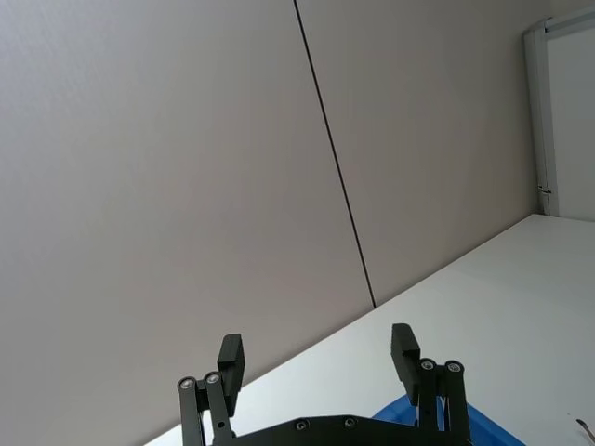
Query: whether point (32, 217) is farther from the viewer than point (151, 275)
Return a boolean.
Result: false
Query: dist point (151, 275) to point (440, 82)? (Unit: centimetres)
Result: approx. 52.9 centimeters
Query: How far away does point (135, 374) sit from the point where this was shot? (Unit: centimetres)
Result: approx. 45.8 centimeters
Query: Verify: point (440, 82) has smaller depth from the camera than point (102, 114). Return a boolean.
Result: false
Query: Please tell me the depth of point (500, 76) as seen from the camera. (Unit: centimetres)
Result: approx. 65.6 centimeters
Query: Checking: how far is point (49, 98) from my camera right now? (Unit: centimetres)
Result: approx. 37.8 centimeters
